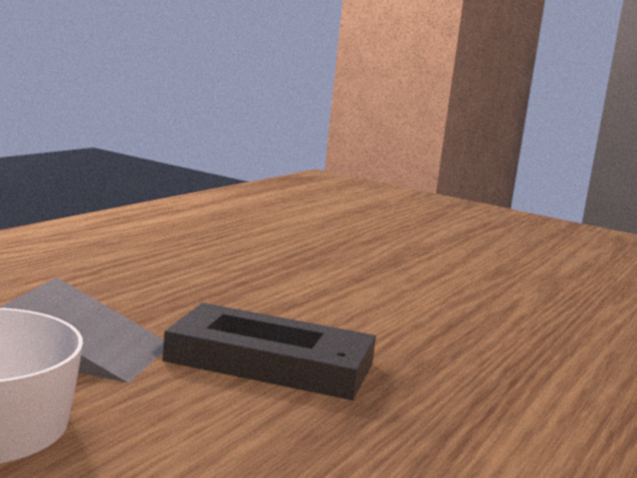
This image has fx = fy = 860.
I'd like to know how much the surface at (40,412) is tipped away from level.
82 deg
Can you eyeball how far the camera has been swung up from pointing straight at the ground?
76 deg
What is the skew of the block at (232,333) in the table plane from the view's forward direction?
77 deg
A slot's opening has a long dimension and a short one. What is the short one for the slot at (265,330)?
1.3 inches
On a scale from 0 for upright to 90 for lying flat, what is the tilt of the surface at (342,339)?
90 deg
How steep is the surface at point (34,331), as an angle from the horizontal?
84 deg
